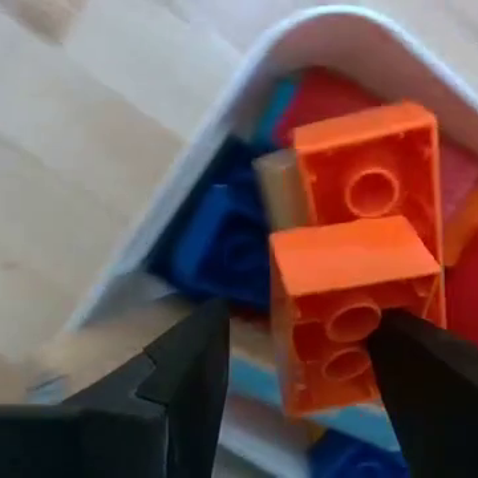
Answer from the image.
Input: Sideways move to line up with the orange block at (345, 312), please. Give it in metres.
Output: My estimate is 0.007 m to the right.
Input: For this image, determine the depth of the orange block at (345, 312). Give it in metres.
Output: Somewhere near 0.092 m.
